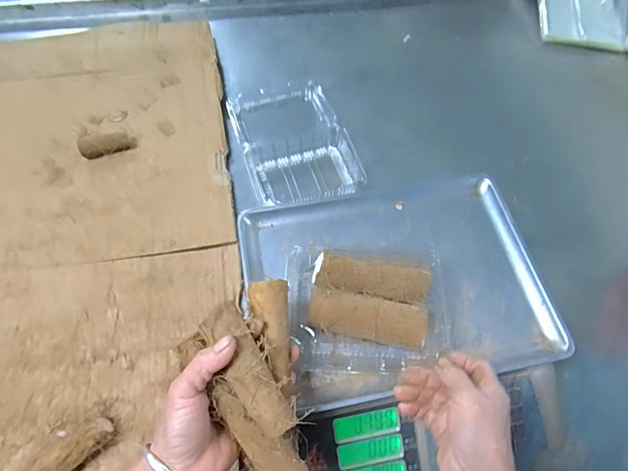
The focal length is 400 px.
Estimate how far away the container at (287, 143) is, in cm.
69.1
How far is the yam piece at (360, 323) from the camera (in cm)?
42.9
